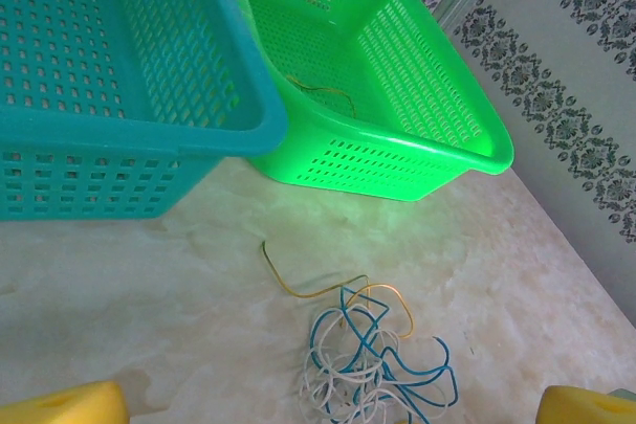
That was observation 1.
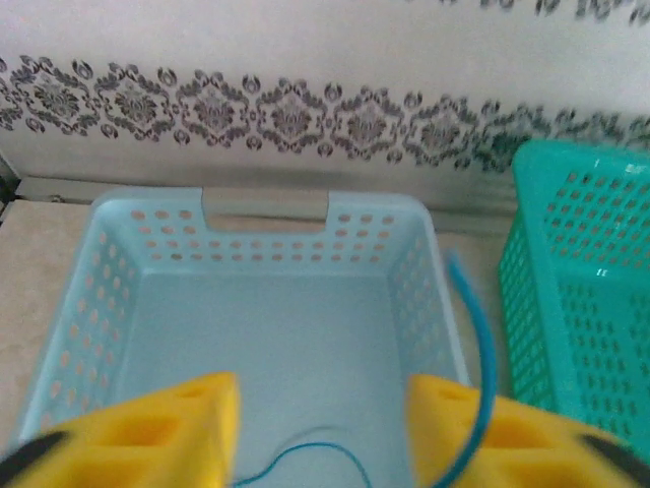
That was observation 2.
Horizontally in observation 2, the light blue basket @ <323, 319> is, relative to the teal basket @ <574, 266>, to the left.
